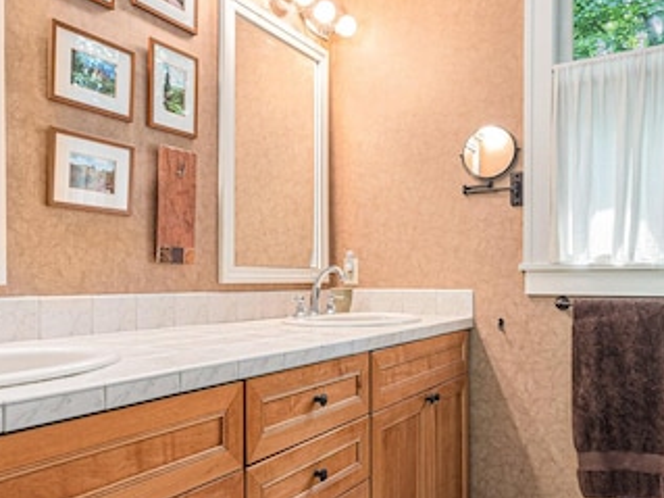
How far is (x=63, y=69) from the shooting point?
1530 mm

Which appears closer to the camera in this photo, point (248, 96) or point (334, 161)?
point (248, 96)

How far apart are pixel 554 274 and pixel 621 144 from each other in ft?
1.55

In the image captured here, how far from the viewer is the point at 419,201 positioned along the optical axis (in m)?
2.42

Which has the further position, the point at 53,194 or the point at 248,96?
the point at 248,96

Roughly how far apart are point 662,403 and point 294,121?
160 cm

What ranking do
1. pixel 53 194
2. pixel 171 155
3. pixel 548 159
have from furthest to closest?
pixel 548 159 > pixel 171 155 > pixel 53 194

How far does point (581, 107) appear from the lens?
212 cm

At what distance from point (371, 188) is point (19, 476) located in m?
1.93

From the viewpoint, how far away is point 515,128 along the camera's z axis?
224 centimetres

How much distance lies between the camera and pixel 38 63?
1491mm

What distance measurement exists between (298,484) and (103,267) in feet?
2.56

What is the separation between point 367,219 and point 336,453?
127cm

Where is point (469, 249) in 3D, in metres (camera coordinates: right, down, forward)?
(0.51, 0.00, 2.31)

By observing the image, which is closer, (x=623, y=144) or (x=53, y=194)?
(x=53, y=194)

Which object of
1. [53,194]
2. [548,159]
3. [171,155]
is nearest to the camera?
[53,194]

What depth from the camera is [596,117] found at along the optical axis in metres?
2.09

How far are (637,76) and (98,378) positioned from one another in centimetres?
190

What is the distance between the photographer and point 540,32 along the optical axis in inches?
86.8

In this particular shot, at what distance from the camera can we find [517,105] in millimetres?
2238

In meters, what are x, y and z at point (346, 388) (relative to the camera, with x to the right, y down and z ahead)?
(0.03, 0.34, 1.48)

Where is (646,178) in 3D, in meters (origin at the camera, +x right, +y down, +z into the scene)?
(1.01, -0.23, 2.00)

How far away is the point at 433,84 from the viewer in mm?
2404
